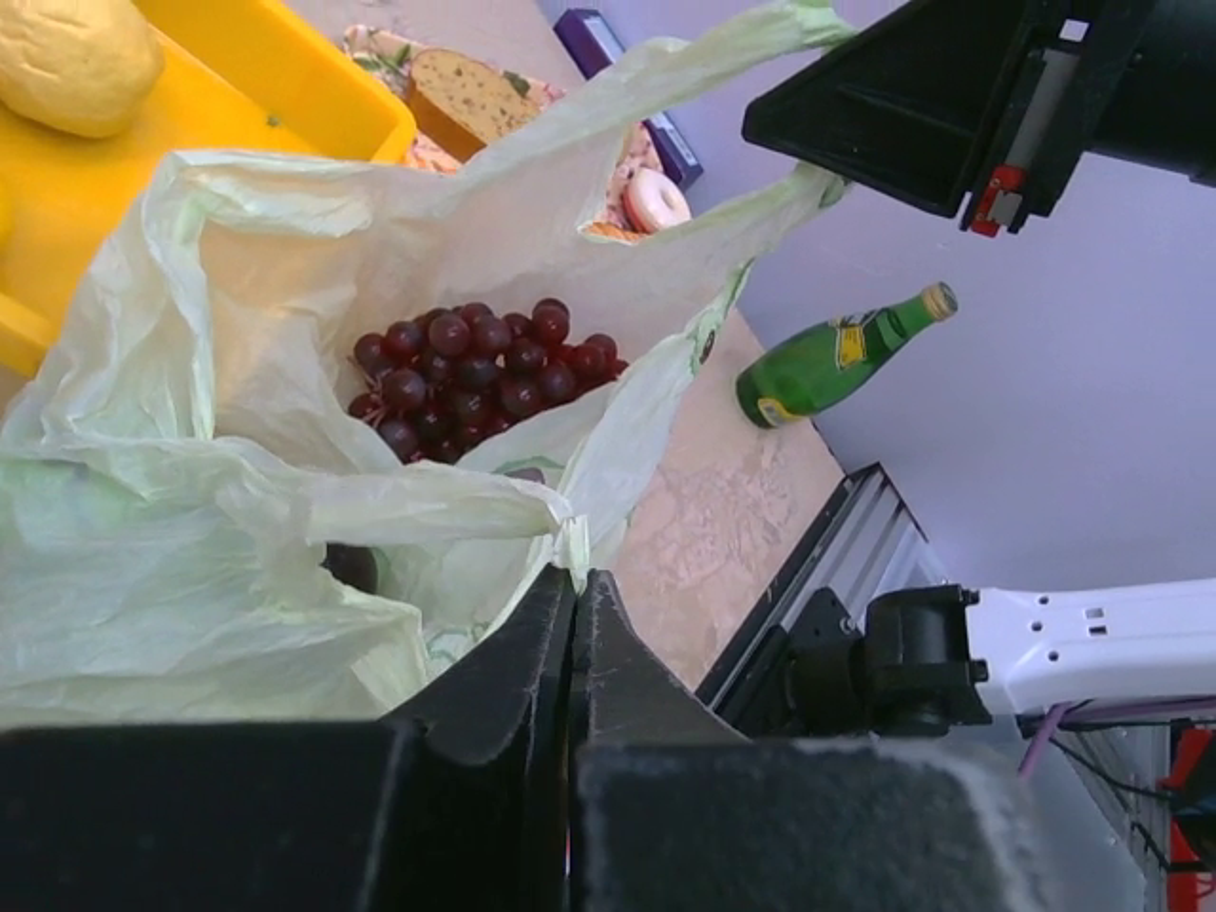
Operator: Loading items starting from the right side of the image, is the dark fruit located at 449,333 loaded before or after the green bottle located at 825,361?
[a] before
[b] after
Robot: b
Operator: Consider two claims. First: the green bottle located at 825,361 is farther from the lens than the dark fruit located at 449,333. Second: the dark fruit located at 449,333 is farther from the lens than the green bottle located at 825,361. Which one is correct, the second claim or the first claim?
[a] the first claim
[b] the second claim
Robot: a
Operator: Suppose the right side of the image were blacked out. Would the part of the yellow tray located at 251,80 be hidden?
[a] yes
[b] no
Robot: b
Operator: If the green bottle located at 825,361 tows the dark fruit located at 449,333 behind it, which way is the pair heading in the image, left or right?
[a] right
[b] left
Robot: a
Operator: If the camera's near clipping plane were pushed steadily outward, which of the dark fruit located at 449,333 or the green bottle located at 825,361 would get clipped first?
[a] the green bottle
[b] the dark fruit
Robot: b
